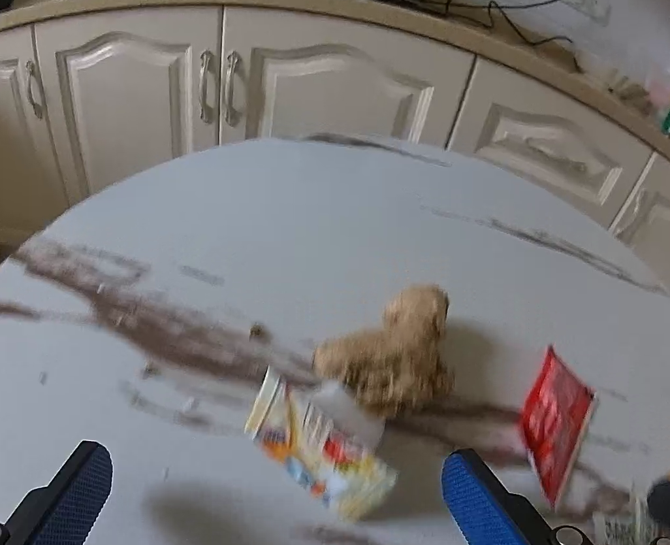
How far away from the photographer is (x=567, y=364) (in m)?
0.245

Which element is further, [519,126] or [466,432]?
[519,126]

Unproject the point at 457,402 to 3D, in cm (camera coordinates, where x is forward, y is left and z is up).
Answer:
(20.7, -6.5, -6.5)

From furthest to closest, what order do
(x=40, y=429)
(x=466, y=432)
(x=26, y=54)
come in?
(x=26, y=54), (x=466, y=432), (x=40, y=429)

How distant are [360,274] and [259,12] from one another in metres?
0.509

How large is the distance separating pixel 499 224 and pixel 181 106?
565mm

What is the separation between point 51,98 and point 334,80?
20.72 inches

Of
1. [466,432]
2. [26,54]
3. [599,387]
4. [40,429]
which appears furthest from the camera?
[26,54]

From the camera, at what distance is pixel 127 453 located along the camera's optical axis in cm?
15.1

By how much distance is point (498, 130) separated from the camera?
664mm

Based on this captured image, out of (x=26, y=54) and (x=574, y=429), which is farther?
(x=26, y=54)

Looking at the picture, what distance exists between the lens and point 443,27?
0.555 metres

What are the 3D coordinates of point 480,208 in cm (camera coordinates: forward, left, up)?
(34.9, -12.7, 5.8)

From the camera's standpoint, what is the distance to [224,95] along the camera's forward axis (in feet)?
2.126

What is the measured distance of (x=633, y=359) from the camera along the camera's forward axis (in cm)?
26.6

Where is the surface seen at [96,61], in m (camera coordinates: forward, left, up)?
(0.585, 0.390, 0.389)

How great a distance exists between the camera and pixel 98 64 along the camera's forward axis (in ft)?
1.933

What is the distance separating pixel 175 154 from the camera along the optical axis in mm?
727

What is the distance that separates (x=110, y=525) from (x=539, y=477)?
8.14 inches

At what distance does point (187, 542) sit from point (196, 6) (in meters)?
0.678

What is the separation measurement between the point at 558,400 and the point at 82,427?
0.256m

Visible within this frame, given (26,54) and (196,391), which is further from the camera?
(26,54)

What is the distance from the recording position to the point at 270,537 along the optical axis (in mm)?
141
